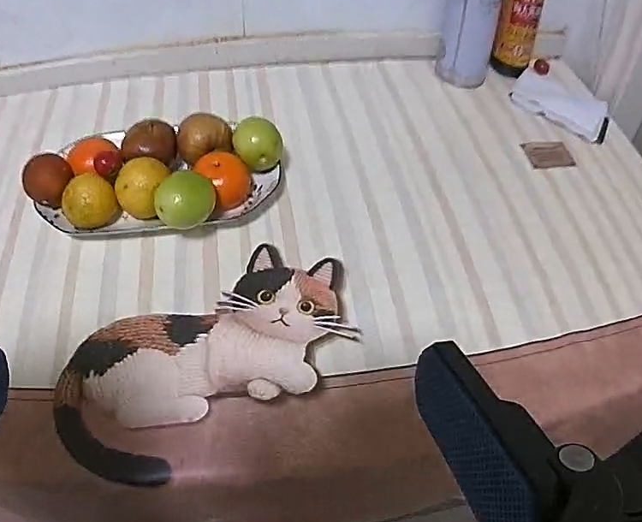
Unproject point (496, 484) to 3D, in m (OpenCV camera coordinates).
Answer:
(0.033, 0.041, 0.087)

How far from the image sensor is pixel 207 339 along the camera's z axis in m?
0.467

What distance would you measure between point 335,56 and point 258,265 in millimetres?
384

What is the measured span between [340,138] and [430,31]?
0.264 metres

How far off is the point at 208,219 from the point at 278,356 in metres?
0.158

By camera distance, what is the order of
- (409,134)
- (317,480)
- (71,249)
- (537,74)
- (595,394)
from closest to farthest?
1. (317,480)
2. (595,394)
3. (71,249)
4. (409,134)
5. (537,74)

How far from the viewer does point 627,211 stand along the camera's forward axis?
0.603 meters

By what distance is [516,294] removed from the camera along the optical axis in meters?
0.521

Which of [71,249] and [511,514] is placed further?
[71,249]

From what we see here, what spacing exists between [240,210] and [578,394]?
390 mm

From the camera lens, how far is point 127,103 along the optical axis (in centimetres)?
66.3

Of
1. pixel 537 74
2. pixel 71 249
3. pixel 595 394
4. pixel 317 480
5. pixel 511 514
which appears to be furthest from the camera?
pixel 537 74

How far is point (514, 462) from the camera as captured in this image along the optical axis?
8.2 centimetres

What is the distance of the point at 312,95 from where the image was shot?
692 millimetres

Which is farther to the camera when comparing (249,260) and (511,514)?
(249,260)

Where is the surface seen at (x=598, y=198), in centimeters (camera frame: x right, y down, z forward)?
(36.3, -6.7, 61.3)

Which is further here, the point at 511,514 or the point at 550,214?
the point at 550,214

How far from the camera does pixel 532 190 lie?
0.612 metres

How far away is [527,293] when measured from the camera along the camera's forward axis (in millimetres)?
522

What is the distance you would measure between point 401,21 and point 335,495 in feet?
2.081

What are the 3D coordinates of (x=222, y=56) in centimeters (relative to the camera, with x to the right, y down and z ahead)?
(-13.5, -29.0, 70.5)

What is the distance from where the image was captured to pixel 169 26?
656 millimetres

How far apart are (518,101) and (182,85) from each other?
48.7cm
